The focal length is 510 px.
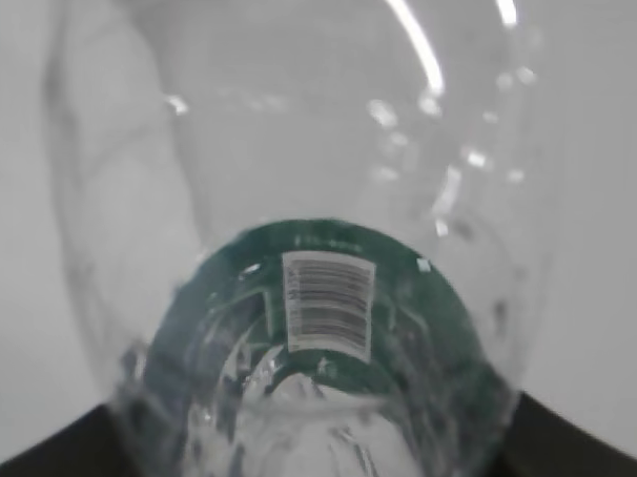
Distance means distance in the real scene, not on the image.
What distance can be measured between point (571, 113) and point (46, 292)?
0.371 metres

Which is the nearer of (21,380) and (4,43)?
(21,380)

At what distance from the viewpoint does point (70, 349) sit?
0.348 m

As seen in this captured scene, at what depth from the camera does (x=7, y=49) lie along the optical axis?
1.303 feet

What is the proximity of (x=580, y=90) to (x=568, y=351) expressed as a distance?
0.558ft

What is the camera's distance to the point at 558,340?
33.9 centimetres

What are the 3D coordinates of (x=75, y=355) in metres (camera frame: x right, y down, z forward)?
(-0.162, 0.078, 0.348)

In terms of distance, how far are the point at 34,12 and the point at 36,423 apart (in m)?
0.302

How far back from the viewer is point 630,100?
0.331 metres

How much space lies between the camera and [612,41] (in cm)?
33.4

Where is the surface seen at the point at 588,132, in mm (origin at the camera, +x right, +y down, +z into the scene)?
(177, -69, 339)

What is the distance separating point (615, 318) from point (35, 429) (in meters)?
0.355

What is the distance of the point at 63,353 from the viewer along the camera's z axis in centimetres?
34.2

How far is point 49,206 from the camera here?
366 mm

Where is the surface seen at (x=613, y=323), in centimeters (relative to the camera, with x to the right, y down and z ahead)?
(18.7, 5.3, 33.2)

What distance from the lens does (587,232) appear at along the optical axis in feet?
1.114

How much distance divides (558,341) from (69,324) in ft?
1.066

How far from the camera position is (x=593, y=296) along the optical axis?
0.336m

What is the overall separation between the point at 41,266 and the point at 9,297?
3.4cm
